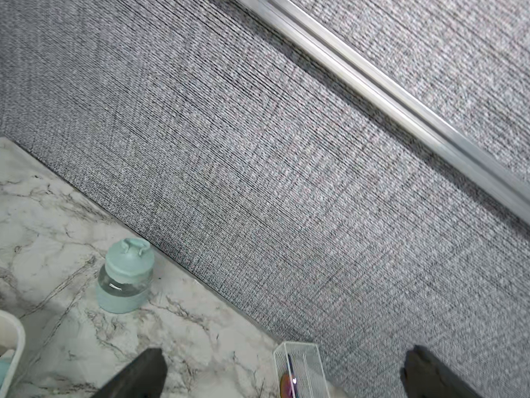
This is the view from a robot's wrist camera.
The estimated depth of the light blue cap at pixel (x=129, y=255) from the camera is 39 centimetres.
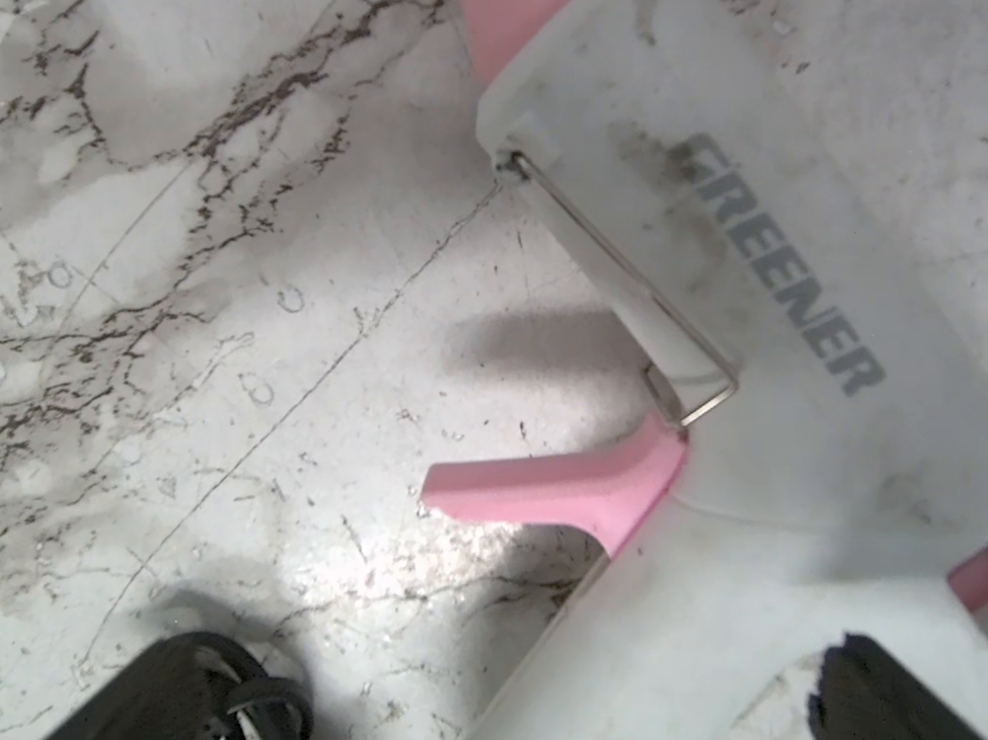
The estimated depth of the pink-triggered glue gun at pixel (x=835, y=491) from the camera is 10 centimetres.
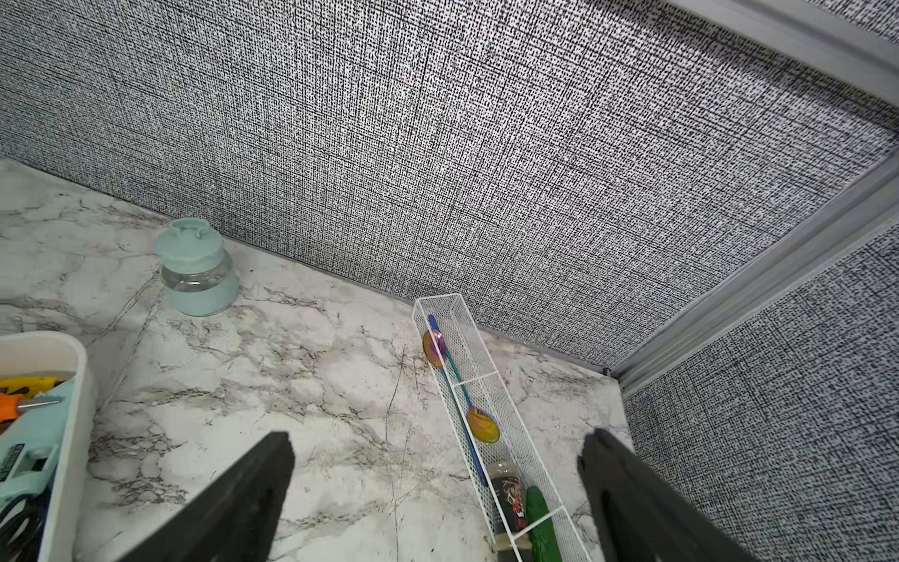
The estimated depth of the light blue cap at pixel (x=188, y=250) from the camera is 38 centimetres.
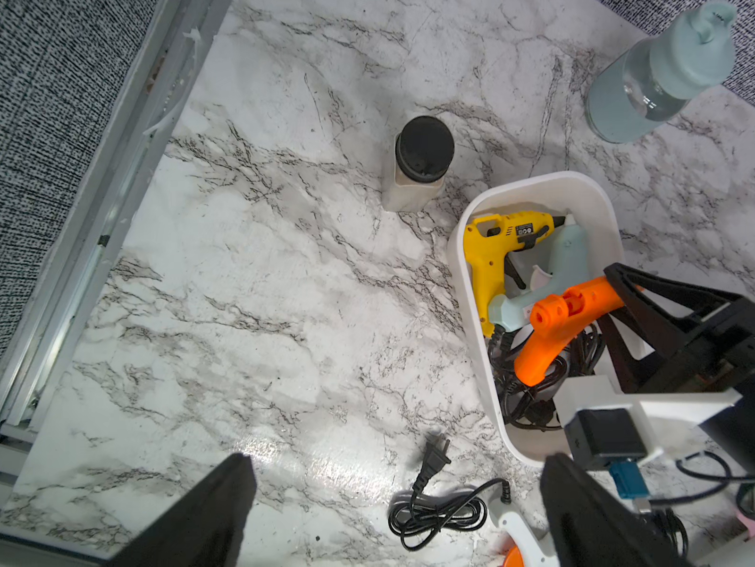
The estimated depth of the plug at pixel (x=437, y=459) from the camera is 32 centimetres.
